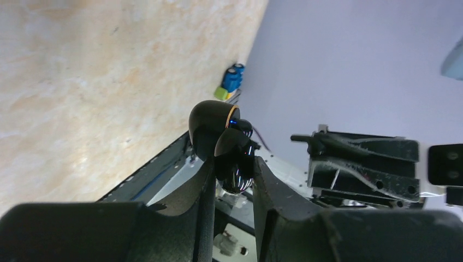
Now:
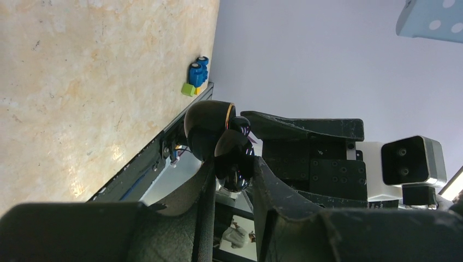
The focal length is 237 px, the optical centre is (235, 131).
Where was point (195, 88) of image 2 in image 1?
[227, 93]
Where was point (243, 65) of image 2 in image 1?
[274, 78]
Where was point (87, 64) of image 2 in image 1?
[148, 55]
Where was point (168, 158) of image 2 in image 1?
[189, 157]
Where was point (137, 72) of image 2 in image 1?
[184, 69]
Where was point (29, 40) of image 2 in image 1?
[111, 26]
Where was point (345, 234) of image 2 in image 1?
on the gripper
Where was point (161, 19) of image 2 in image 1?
[215, 22]
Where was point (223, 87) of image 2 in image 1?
[253, 96]
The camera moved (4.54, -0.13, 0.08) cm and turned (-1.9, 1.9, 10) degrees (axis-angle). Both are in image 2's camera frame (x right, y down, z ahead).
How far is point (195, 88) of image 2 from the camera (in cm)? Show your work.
In image 1: (227, 93)
Lens distortion: small
Without the rotation = (227, 93) rotated by (1.9, -1.9, -10) degrees = (212, 88)
Disparity in x = 212 - 195 = 17 px
Pixels from centre = 212 - 235 = -23 px
Depth = (focal length · move right - pixels from centre · move ahead) / disparity = (237 · 4.54 - (-23) · 0.08) / 17 = (1075.98 - (-1.84)) / 17 = 1077.82 / 17 = 63.4 cm
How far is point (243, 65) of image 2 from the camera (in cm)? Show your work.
In image 1: (274, 78)
Lens distortion: small
Without the rotation = (274, 78) rotated by (1.9, -1.9, -10) degrees = (256, 65)
Disparity in x = 256 - 243 = 13 px
Pixels from centre = 256 - 235 = 21 px
Depth = (focal length · move right - pixels from centre · move ahead) / disparity = (237 · 4.54 - 21 · 0.08) / 13 = (1075.98 - 1.68) / 13 = 1074.3 / 13 = 82.6 cm
